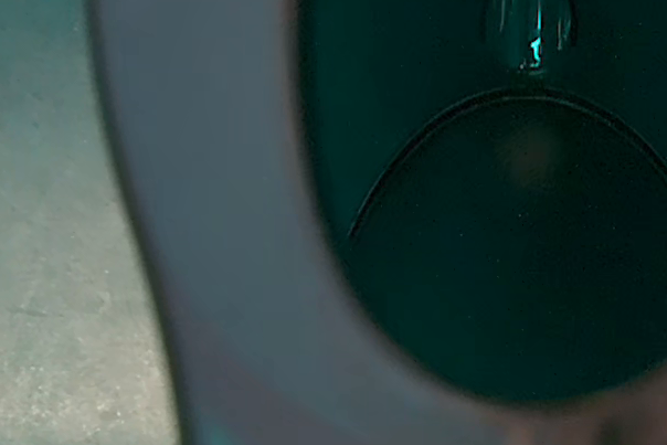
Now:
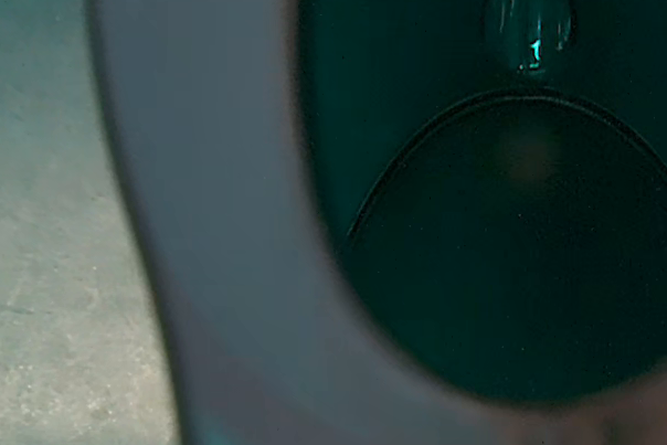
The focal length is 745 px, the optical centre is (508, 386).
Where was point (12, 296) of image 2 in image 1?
[26, 298]
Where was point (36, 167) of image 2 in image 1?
[52, 172]
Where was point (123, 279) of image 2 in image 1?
[134, 283]
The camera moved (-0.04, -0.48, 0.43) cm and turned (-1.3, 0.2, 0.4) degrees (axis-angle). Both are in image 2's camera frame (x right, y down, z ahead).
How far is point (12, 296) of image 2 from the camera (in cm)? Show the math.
Same point in image 1: (26, 298)
Lens distortion: small, but non-square pixels can throw off triangulation
Depth by eye ≈ 25.8 cm
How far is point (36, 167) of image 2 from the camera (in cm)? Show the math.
Same point in image 1: (52, 172)
Lens distortion: small, but non-square pixels can throw off triangulation
Depth by eye ≈ 24.7 cm
